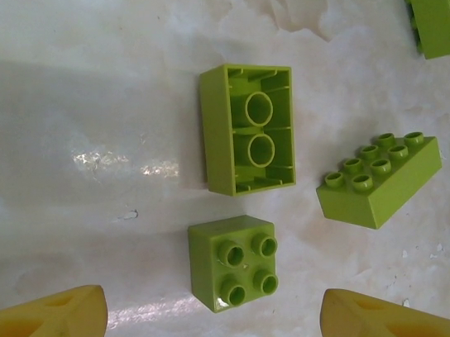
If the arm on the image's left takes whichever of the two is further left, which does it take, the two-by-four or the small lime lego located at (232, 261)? the small lime lego
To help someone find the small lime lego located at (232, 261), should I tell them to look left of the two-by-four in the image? yes
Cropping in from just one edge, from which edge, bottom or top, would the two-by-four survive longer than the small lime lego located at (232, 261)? bottom
